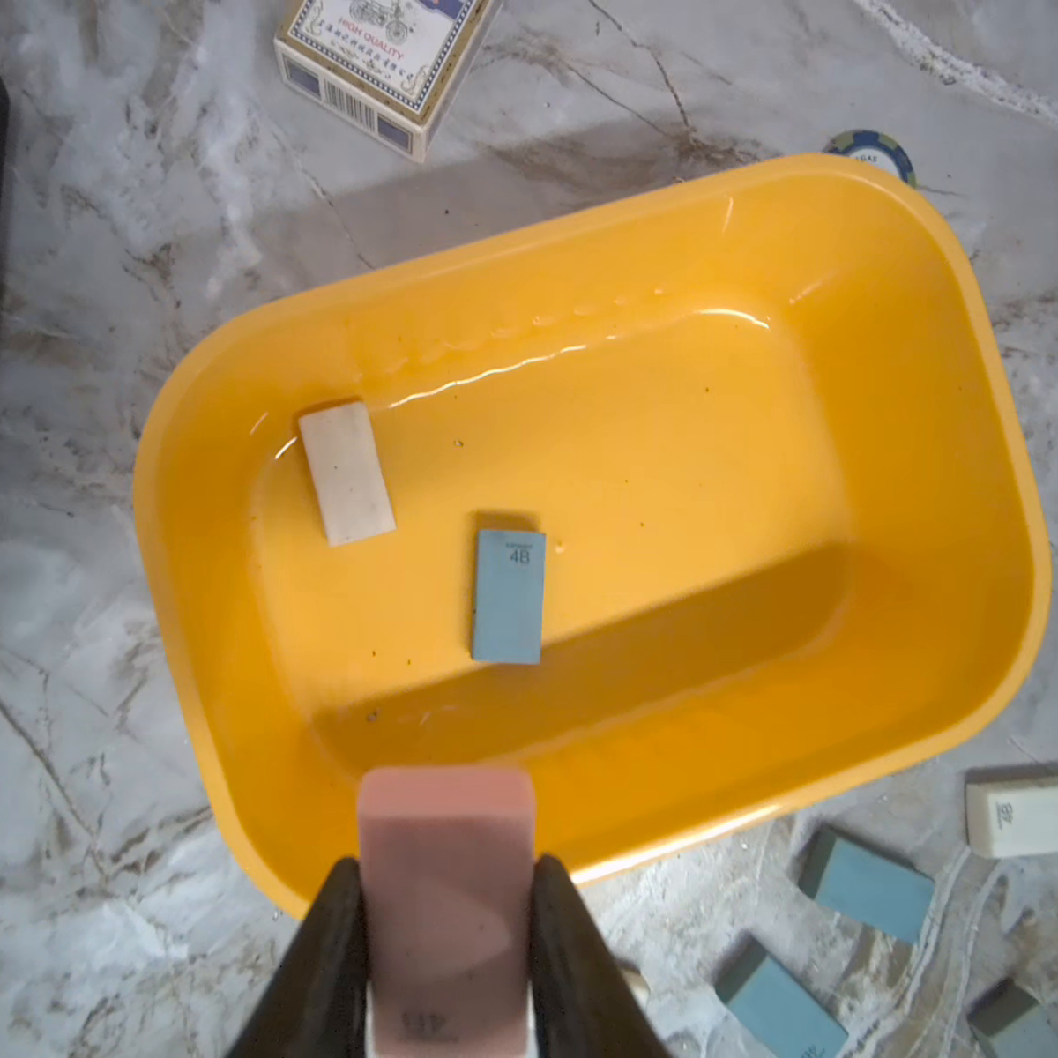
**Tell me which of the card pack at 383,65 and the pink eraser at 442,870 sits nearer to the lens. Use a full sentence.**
Looking at the card pack at 383,65 and the pink eraser at 442,870, what sits nearer the lens is the pink eraser.

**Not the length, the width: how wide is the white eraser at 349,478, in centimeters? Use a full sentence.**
From the image, the width of the white eraser at 349,478 is estimated at 2.5 cm.

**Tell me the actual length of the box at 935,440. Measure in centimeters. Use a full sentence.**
The length of the box at 935,440 is about 23.8 cm.

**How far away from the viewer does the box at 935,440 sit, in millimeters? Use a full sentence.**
In this image, the depth of the box at 935,440 is roughly 183 mm.

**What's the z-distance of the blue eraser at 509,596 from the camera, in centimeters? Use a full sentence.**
The blue eraser at 509,596 has a depth from the camera of 21.0 cm.

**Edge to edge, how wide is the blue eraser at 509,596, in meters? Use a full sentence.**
A grasp on the blue eraser at 509,596 requires a jaw opening of about 0.025 m.

